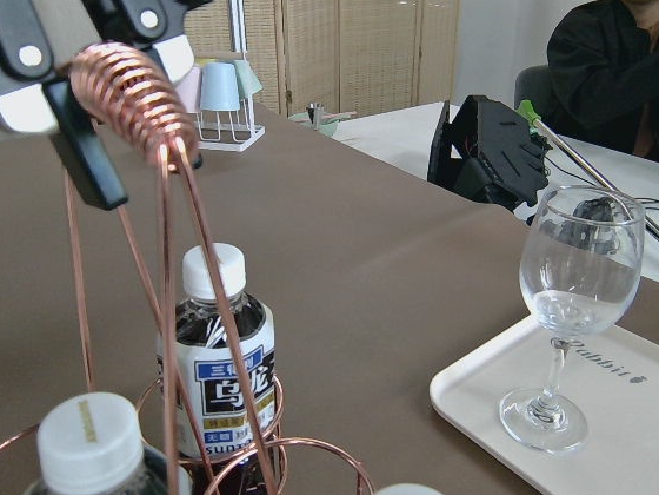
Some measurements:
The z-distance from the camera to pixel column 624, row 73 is 130cm.
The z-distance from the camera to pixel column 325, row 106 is 216cm.
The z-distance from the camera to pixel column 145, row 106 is 12cm.
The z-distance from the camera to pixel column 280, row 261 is 69cm.
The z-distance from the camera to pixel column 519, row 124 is 102cm.
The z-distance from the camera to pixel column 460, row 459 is 42cm.
